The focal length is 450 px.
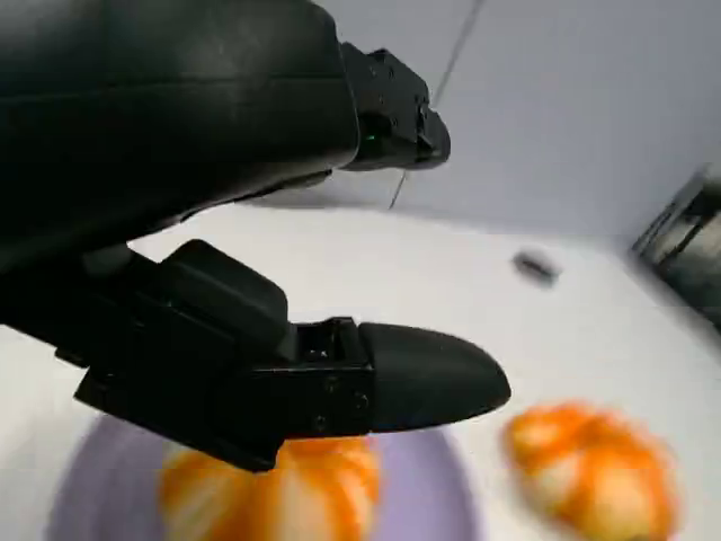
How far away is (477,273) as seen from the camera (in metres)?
0.397

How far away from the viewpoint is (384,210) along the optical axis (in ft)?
1.454

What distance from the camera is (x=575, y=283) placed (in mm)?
415

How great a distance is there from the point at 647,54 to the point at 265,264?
0.367 metres

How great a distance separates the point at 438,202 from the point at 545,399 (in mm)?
221

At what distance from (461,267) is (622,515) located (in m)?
0.225

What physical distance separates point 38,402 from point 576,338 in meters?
0.363

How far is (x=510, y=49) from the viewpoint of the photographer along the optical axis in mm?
362

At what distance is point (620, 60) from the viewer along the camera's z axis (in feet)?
1.234

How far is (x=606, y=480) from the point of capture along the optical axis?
224mm

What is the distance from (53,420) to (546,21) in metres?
0.428

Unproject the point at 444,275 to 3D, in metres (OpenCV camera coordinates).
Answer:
(0.067, 0.003, 0.385)

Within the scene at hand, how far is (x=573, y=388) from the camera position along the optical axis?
315 millimetres

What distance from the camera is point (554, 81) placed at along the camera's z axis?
384mm

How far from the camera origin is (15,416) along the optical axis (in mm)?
219

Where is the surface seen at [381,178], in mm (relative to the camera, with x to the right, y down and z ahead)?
(14, -91, 430)

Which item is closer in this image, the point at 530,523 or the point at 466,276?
the point at 530,523

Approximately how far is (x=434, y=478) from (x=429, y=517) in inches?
0.83

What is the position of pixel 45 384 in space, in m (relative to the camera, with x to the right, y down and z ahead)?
(-0.173, 0.061, 0.237)

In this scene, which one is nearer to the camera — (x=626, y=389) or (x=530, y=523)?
(x=530, y=523)

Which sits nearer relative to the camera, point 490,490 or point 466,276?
point 490,490
